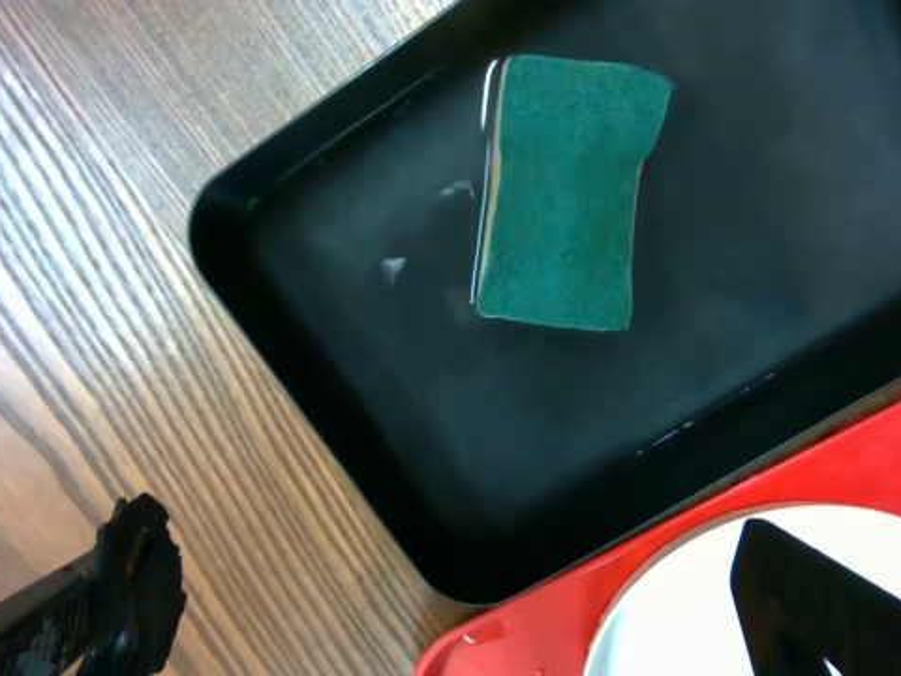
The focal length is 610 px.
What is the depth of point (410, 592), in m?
0.277
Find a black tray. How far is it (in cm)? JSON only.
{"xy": [843, 243], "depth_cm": 23.7}
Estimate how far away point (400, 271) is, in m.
0.245
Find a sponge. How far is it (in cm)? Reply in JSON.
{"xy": [580, 109], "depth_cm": 20.3}
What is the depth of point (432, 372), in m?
0.253
